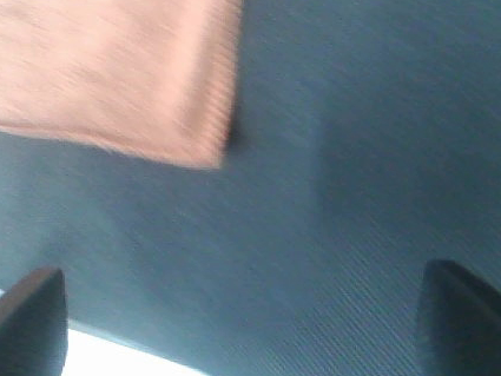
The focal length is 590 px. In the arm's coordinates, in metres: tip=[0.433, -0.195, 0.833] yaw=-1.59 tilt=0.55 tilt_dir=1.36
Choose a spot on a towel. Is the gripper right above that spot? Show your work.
Towel: at (74, 17)
Where the gripper would land: (353, 206)
Gap right in the image ≈ -0.113 m
Gap up in the image ≈ 0.053 m
Image right, in the arm's axes = (cos(yaw), sin(yaw)) = (cos(-1.59), sin(-1.59)) = (-0.019, -1.000)
Image up, in the arm's axes = (-sin(yaw), cos(yaw)) = (1.000, -0.019)
Move = gap right * image right + gap up * image up = -0.113 * (-0.019, -1.000) + 0.053 * (1.000, -0.019) = (0.055, 0.112) m
New position = tip + move = (0.433, -0.195) + (0.055, 0.112) = (0.488, -0.083) m
Length of the move = sqrt(0.055^2 + 0.112^2) = 0.125 m
Lined up (within 0.02 m)? 0.125 >= 0.02, so no
